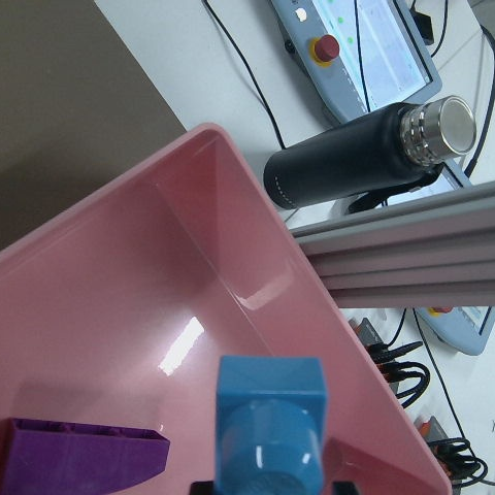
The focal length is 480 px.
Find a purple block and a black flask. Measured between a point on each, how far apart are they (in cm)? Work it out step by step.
Purple block: pixel (86, 454), depth: about 28.6 cm
Black flask: pixel (364, 169), depth: about 43.2 cm
Gap in the image plane: about 28.1 cm
Depth gap = 43.2 - 28.6 = 14.6 cm
Straight-line distance = sqrt(gap in the image plane^2 + depth gap^2) = sqrt(28.1^2 + 14.6^2) = 31.7 cm
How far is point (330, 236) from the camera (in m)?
0.31
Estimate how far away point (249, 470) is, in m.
0.12
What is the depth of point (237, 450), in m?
0.13
